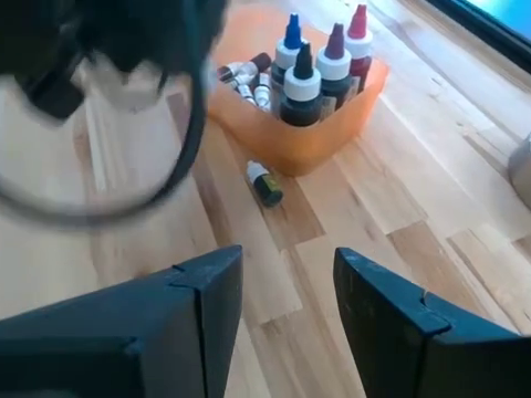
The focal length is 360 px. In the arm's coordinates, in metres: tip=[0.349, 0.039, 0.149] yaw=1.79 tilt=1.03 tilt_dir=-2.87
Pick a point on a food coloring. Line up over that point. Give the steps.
Food coloring: at (320, 67)
Where the gripper would land: (296, 379)
Gap right in the picture ≈ 0.030 m
Gap up in the picture ≈ 0.196 m
Picture right, in the arm's axes = (cos(yaw), sin(yaw)) = (cos(1.79), sin(1.79)) = (-0.217, 0.976)
Picture up, in the arm's axes = (-sin(yaw), cos(yaw)) = (-0.976, -0.217)
Move = gap right * picture right + gap up * picture up = 0.030 * (-0.217, 0.976) + 0.196 * (-0.976, -0.217) = (-0.198, -0.013) m
Target = tip + move = (0.349, 0.039) + (-0.198, -0.013) = (0.151, 0.026) m
Distance to move = sqrt((-0.198)^2 + (-0.013)^2) = 0.198 m
Lined up already (within 0.02 m)? 0.198 >= 0.02, so no
